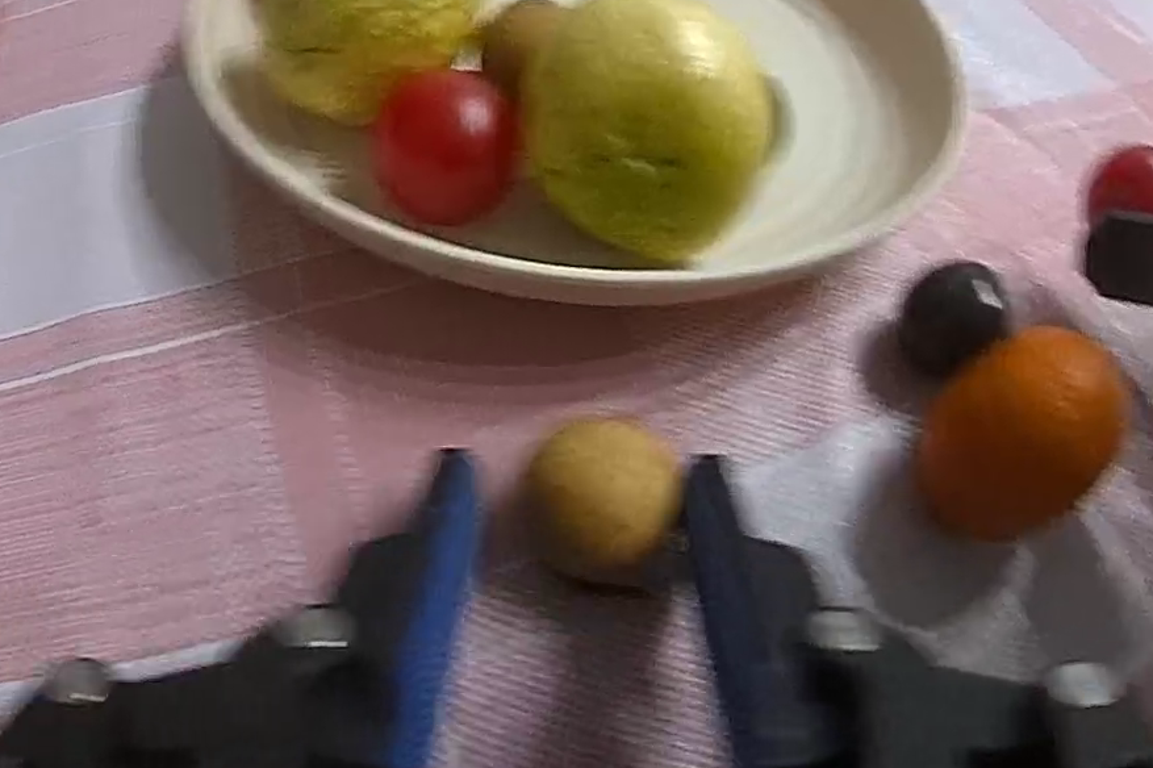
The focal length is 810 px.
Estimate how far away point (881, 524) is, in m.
0.159
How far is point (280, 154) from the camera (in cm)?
19.6
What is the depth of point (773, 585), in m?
0.088
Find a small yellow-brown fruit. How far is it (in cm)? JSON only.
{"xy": [602, 501], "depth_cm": 12.2}
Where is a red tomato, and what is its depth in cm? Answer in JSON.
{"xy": [1144, 186], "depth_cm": 15.2}
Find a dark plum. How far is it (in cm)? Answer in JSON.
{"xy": [953, 317], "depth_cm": 17.6}
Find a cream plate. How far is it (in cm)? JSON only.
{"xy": [865, 21], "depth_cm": 26.8}
